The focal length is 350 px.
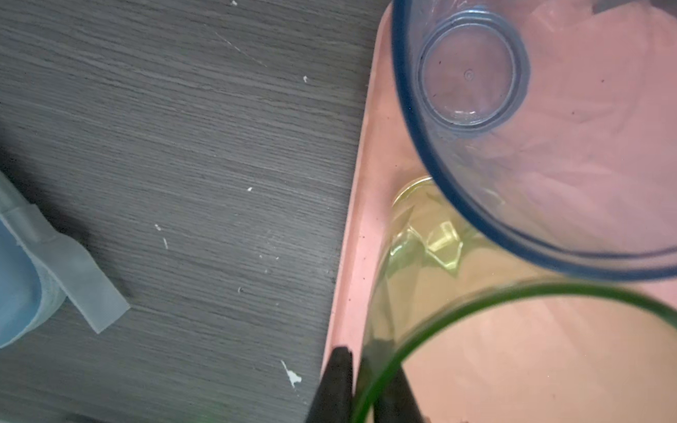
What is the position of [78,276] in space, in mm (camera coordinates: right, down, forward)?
(-161, 36, 232)

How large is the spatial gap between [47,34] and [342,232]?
8.38 inches

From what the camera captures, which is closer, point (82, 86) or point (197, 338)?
point (82, 86)

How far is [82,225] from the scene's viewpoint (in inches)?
9.69

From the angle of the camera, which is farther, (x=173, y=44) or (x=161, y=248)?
(x=161, y=248)

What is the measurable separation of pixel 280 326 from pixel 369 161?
123 mm

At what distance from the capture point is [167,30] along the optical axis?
20.0 centimetres

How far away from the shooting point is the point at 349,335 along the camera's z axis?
0.776ft

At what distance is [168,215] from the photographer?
0.771 feet

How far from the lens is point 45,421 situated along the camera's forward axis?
0.985 ft

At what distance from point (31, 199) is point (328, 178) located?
7.98 inches

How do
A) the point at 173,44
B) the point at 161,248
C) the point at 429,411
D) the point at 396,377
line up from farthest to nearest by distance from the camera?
the point at 161,248, the point at 429,411, the point at 173,44, the point at 396,377

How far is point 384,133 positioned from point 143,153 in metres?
0.153

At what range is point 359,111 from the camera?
198 millimetres

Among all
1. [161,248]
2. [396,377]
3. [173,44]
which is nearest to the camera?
[396,377]

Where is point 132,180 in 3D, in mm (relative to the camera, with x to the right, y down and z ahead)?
(-132, -20, 231)

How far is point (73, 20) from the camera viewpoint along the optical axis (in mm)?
206

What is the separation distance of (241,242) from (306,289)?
5.1cm

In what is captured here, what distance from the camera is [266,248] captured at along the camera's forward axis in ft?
0.760

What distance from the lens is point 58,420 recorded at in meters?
0.298

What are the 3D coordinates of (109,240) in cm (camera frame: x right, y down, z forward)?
(-15.3, 1.6, 24.6)

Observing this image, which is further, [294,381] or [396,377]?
[294,381]

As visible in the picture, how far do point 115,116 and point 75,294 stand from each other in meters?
0.106
